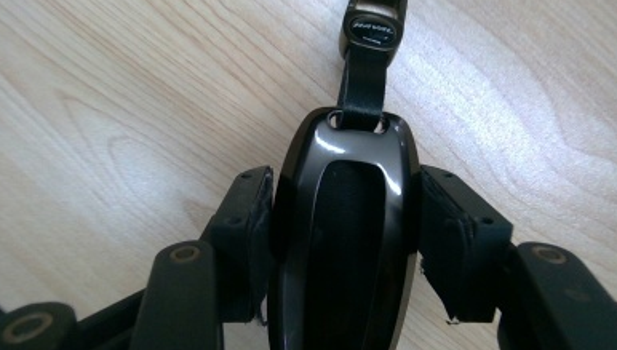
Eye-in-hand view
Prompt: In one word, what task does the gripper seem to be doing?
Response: Grasping

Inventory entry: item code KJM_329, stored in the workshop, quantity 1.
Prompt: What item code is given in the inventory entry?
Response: KJM_329

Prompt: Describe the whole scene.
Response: A gripper with two black jaws is holding a glossy dark object that looks like a key fob in a case. A short black strap with a metallic clasp is attached to its top end. Beneath it is a pale surface with a wood-grain pattern.

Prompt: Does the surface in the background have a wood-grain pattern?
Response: Yes, it has a visible wood-grain pattern.

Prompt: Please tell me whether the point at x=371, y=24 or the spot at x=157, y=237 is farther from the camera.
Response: spot at x=157, y=237

